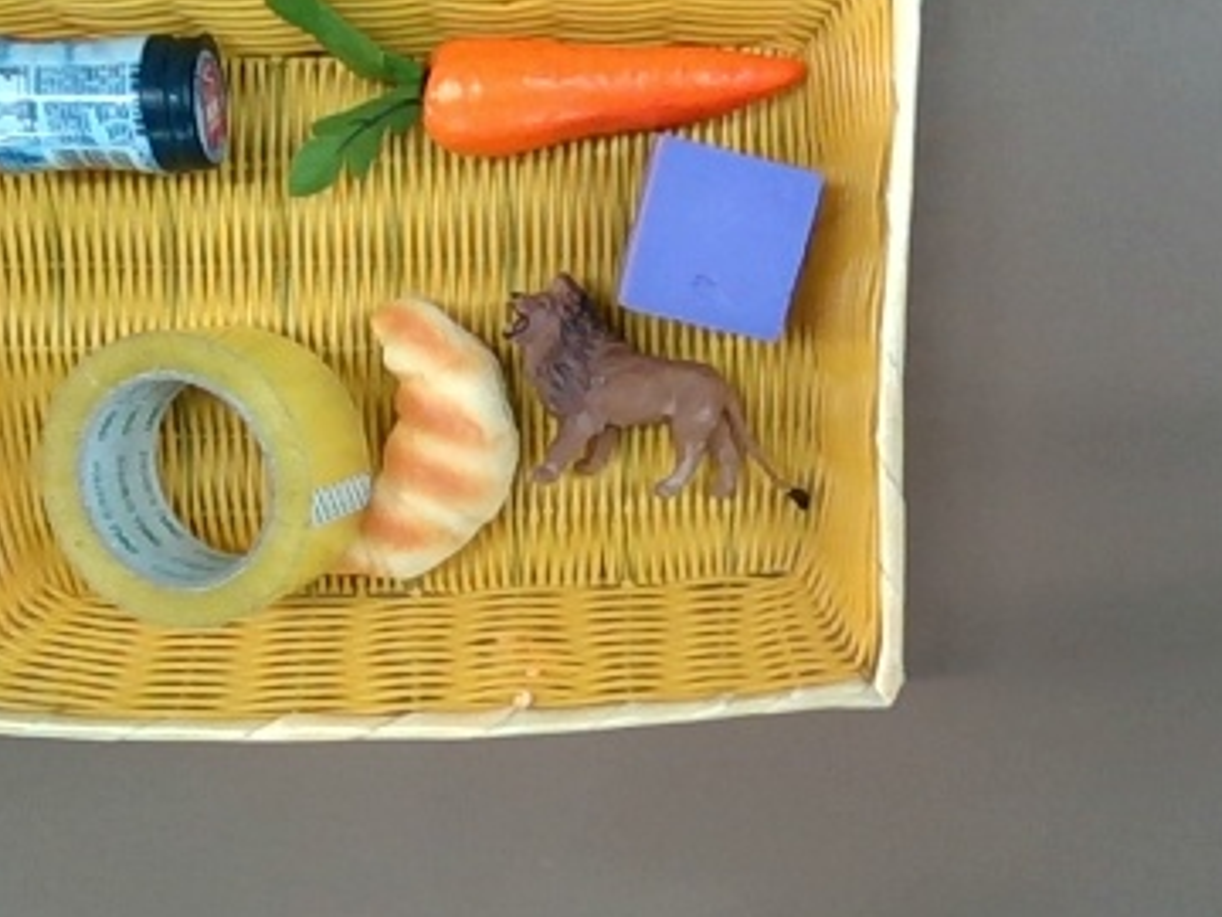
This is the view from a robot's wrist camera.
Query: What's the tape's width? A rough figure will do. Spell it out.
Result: five inches
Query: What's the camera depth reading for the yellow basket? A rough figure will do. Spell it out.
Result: twenty-two inches
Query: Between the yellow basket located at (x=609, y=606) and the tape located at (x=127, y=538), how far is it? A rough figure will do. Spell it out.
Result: seven inches
